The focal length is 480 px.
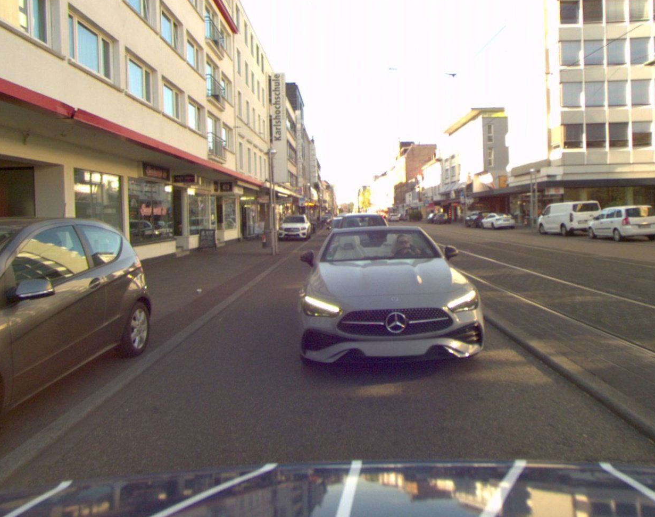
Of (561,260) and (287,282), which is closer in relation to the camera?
(287,282)

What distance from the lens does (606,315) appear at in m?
6.95

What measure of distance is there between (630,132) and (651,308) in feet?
115

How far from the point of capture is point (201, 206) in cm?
2215

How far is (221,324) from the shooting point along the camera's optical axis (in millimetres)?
8047

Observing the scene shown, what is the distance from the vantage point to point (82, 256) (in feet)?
16.2

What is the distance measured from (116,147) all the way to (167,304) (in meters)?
4.47

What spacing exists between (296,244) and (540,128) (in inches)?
960

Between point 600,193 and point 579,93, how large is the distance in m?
11.1

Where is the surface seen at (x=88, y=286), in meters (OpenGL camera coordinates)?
(-2.23, -0.24, -4.74)

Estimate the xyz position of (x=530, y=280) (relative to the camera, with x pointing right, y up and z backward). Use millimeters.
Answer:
(4568, -471, -10626)

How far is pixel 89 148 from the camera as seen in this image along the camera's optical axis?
38.6ft

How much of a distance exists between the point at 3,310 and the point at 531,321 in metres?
6.06

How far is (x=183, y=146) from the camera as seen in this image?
19808mm

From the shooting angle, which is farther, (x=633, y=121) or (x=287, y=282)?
(x=633, y=121)

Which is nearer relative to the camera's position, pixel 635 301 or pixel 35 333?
pixel 35 333

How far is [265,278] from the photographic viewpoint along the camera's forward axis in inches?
525

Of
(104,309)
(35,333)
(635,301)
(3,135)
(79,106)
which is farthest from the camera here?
(79,106)

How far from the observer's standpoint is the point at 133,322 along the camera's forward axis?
221 inches

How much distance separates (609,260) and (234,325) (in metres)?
11.6

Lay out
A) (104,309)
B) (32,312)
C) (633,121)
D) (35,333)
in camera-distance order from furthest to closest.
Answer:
1. (633,121)
2. (104,309)
3. (35,333)
4. (32,312)

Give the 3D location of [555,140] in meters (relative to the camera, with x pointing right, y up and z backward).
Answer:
(18.48, 9.53, -37.33)

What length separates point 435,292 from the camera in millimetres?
4790
